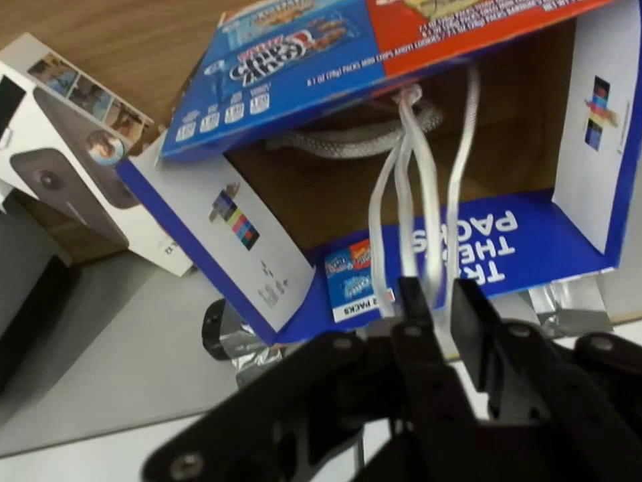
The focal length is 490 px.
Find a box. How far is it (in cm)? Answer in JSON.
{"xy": [48, 131], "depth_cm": 41.8}
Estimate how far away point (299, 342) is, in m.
0.335
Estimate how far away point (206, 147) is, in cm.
24.9
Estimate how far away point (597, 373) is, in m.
0.115
